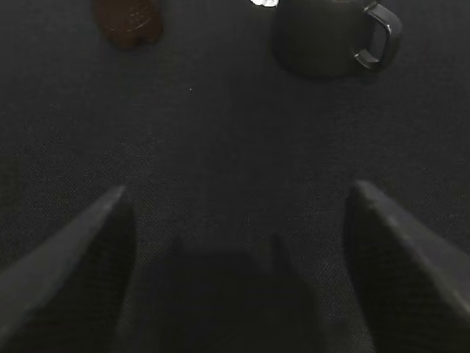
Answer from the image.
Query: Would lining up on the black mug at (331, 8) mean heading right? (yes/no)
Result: yes
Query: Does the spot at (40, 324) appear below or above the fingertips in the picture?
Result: below
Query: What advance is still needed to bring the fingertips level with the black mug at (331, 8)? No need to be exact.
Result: 0.24 m
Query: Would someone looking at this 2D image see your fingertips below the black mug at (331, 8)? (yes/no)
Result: yes
